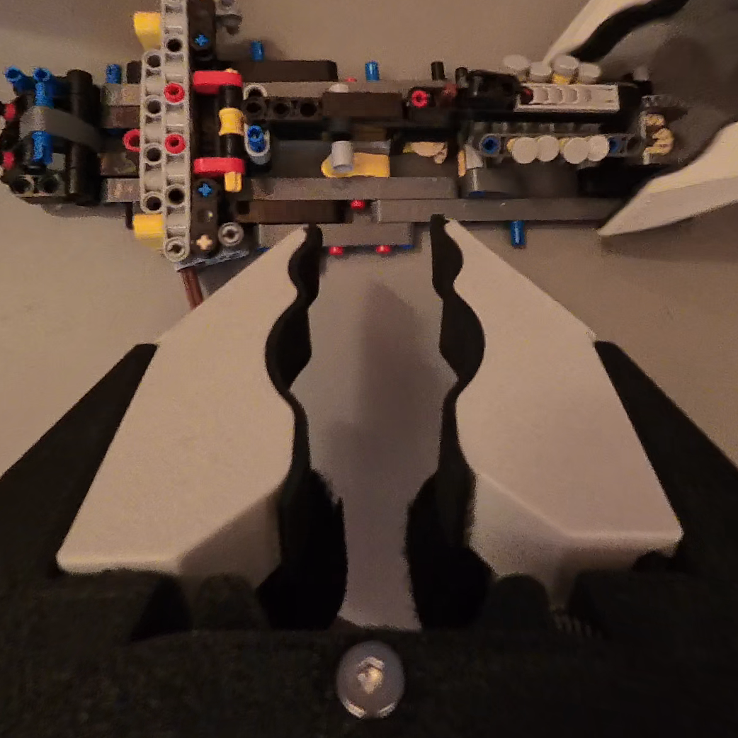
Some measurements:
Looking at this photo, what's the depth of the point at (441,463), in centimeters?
9.3 centimeters
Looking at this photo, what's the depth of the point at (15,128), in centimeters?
17.0 centimeters
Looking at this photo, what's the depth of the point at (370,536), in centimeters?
18.8 centimeters
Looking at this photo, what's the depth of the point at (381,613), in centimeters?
18.7 centimeters
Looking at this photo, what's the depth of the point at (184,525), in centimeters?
7.0 centimeters
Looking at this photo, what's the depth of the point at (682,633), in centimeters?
6.1 centimeters
